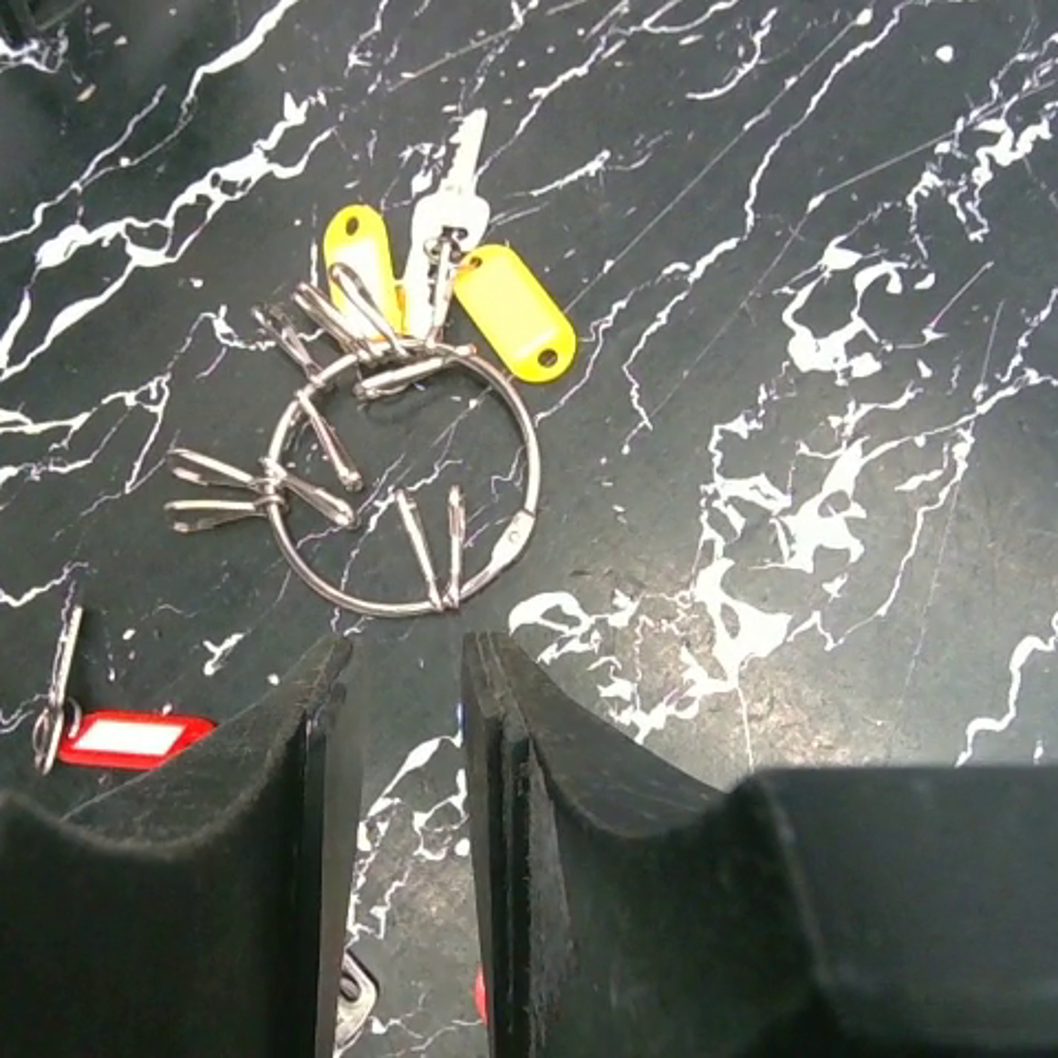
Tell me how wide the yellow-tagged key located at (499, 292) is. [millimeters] The breadth of the yellow-tagged key located at (499, 292) is about 22 mm.
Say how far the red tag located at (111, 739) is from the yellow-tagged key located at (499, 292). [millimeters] The direct distance between the red tag located at (111, 739) and the yellow-tagged key located at (499, 292) works out to 175 mm.
